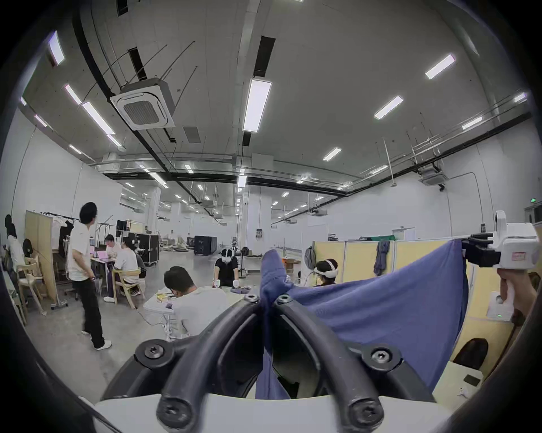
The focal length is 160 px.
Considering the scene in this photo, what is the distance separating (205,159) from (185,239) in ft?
13.237

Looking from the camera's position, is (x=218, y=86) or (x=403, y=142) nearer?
(x=218, y=86)

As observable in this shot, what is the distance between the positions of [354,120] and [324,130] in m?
1.190

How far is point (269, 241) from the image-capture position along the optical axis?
21.796 ft

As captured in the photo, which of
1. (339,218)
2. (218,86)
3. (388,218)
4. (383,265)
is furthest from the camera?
(339,218)

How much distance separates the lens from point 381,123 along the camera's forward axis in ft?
13.347

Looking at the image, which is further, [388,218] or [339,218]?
[339,218]

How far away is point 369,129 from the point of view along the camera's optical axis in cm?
455.6

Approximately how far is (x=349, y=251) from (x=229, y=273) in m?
2.184

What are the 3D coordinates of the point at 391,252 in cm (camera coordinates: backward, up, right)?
(-152.2, -41.5, 141.8)

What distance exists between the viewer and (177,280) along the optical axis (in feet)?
2.994

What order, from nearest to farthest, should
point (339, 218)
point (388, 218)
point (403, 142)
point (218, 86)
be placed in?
point (218, 86)
point (403, 142)
point (388, 218)
point (339, 218)

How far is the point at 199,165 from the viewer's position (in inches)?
234.10

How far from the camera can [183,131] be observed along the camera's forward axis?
5077 mm

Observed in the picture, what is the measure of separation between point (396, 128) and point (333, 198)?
5107mm

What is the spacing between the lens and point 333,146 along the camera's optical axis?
5.979 m

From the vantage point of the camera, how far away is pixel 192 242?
7318mm

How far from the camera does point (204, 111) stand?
417.0cm

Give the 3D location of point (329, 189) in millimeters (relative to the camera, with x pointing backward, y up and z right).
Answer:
(-6969, 1255, 2633)

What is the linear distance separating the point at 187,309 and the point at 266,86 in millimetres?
2501

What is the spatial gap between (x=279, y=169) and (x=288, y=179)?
2.608ft

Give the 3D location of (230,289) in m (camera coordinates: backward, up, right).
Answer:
(-2.502, -1.227, -0.688)

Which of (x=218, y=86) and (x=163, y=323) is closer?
(x=163, y=323)
